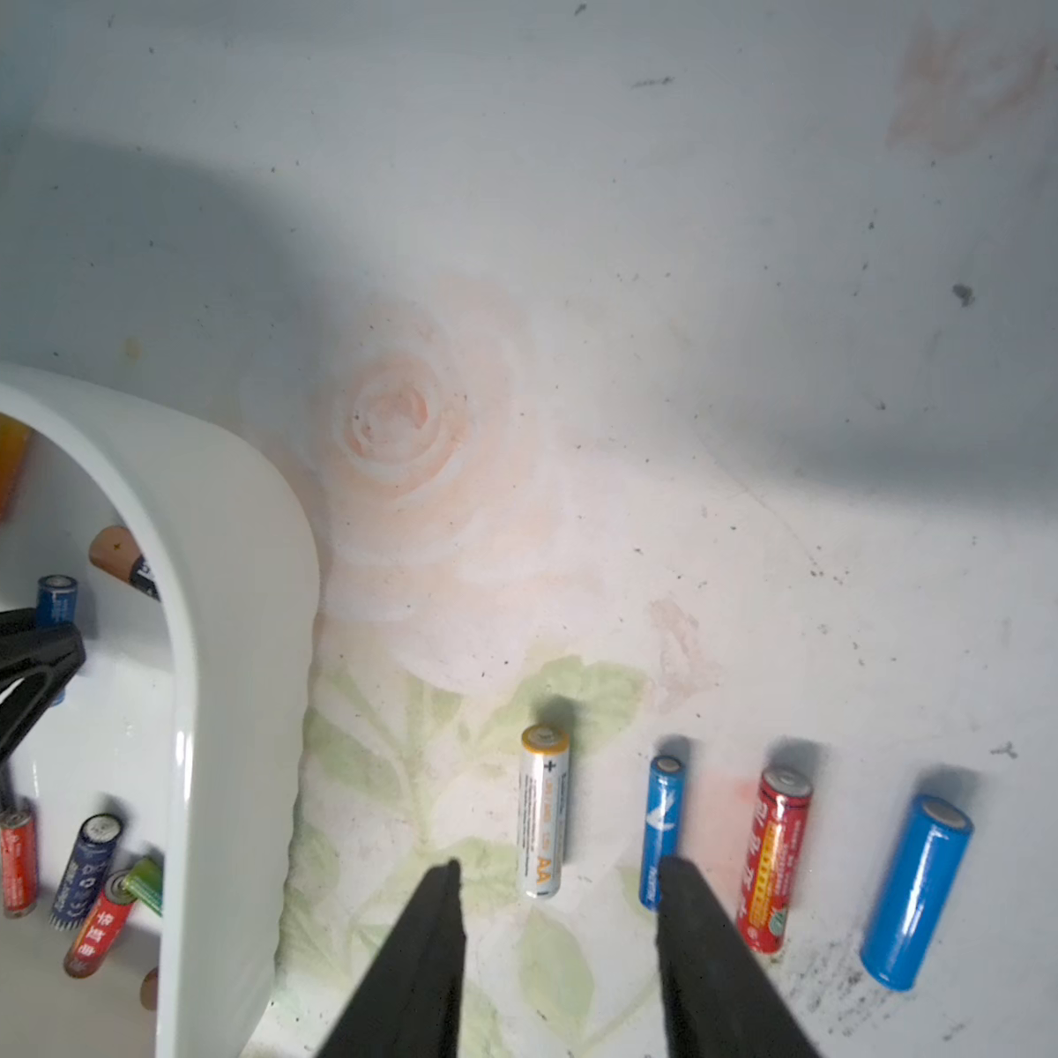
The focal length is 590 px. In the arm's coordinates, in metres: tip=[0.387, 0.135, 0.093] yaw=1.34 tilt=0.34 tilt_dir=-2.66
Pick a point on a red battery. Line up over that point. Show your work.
Red battery: pixel (786, 791)
Going straight down, the gripper lands at: (609, 670)
Gap right in the image ≈ 0.050 m
Gap up in the image ≈ -0.024 m
Image right, in the arm's axes = (cos(yaw), sin(yaw)) = (cos(1.34), sin(1.34)) = (0.229, 0.973)
Image up, in the arm's axes = (-sin(yaw), cos(yaw)) = (-0.973, 0.229)
Move = gap right × image right + gap up × image up = 0.050 × (0.229, 0.973) + (-0.024) × (-0.973, 0.229) = (0.035, 0.043) m
New position = tip + move = (0.387, 0.135) + (0.035, 0.043) = (0.422, 0.178) m
Distance to move = √(0.035² + 0.043²) = 0.055 m
Lined up to begin with (within 0.02 m)? 0.055 ≥ 0.02, so no
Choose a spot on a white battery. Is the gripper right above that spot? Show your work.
White battery: pixel (546, 747)
Going straight down, the gripper lands at: (609, 670)
Gap right in the image ≈ -0.016 m
Gap up in the image ≈ -0.020 m
Image right, in the arm's axes = (cos(yaw), sin(yaw)) = (cos(1.34), sin(1.34)) = (0.229, 0.973)
Image up, in the arm's axes = (-sin(yaw), cos(yaw)) = (-0.973, 0.229)
Move = gap right × image right + gap up × image up = -0.016 × (0.229, 0.973) + (-0.020) × (-0.973, 0.229) = (0.016, -0.020) m
New position = tip + move = (0.387, 0.135) + (0.016, -0.020) = (0.403, 0.115) m
Distance to move = √(0.016² + (-0.020)²) = 0.026 m
Lined up (within 0.02 m)? 0.026 ≥ 0.02, so no
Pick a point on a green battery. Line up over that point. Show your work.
Green battery: pixel (145, 872)
Going straight down, the gripper lands at: (609, 670)
Gap right in the image ≈ -0.170 m
Gap up in the image ≈ -0.090 m
Image right, in the arm's axes = (cos(yaw), sin(yaw)) = (cos(1.34), sin(1.34)) = (0.229, 0.973)
Image up, in the arm's axes = (-sin(yaw), cos(yaw)) = (-0.973, 0.229)
Move = gap right × image right + gap up × image up = -0.170 × (0.229, 0.973) + (-0.090) × (-0.973, 0.229) = (0.049, -0.186) m
New position = tip + move = (0.387, 0.135) + (0.049, -0.186) = (0.436, -0.051) m
Distance to move = √(0.049² + (-0.186)²) = 0.192 m
Lined up to begin with (within 0.02 m)? 0.192 ≥ 0.02, so no
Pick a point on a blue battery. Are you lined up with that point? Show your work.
Blue battery: pixel (939, 828)
Going straight down, the gripper lands at: (609, 670)
Gap right in the image ≈ 0.086 m
Gap up in the image ≈ -0.027 m
Image right, in the arm's axes = (cos(yaw), sin(yaw)) = (cos(1.34), sin(1.34)) = (0.229, 0.973)
Image up, in the arm's axes = (-sin(yaw), cos(yaw)) = (-0.973, 0.229)
Move = gap right × image right + gap up × image up = 0.086 × (0.229, 0.973) + (-0.027) × (-0.973, 0.229) = (0.046, 0.077) m
New position = tip + move = (0.387, 0.135) + (0.046, 0.077) = (0.433, 0.212) m
Distance to move = √(0.046² + 0.077²) = 0.090 m
Lined up (within 0.02 m)? 0.090 ≥ 0.02, so no
